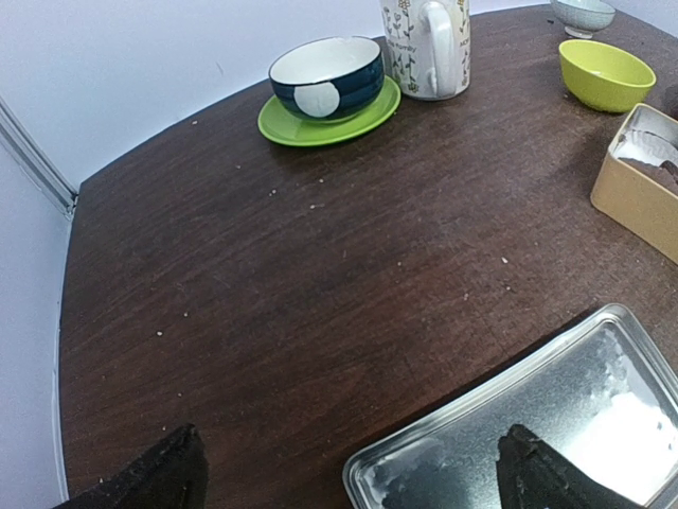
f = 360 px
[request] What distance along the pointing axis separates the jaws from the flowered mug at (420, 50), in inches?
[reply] Roughly 11.2 inches
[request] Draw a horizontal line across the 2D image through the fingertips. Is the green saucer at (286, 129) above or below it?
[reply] Above
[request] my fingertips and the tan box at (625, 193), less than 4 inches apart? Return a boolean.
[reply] False
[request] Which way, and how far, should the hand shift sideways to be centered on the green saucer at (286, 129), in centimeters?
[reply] Left: 6.6 centimeters
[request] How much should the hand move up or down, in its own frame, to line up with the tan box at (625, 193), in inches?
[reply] Up: 2.0 inches
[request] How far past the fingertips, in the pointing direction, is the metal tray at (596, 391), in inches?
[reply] Roughly 2.1 inches
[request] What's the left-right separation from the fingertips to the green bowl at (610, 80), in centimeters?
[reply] Right: 24.4 centimeters
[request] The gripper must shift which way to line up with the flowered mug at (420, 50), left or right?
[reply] Right
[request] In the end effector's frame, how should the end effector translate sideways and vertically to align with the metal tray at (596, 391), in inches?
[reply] Right: 5.5 inches, then down: 1.8 inches
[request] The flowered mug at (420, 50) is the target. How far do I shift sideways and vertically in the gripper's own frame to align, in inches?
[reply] Right: 2.5 inches, then up: 5.9 inches
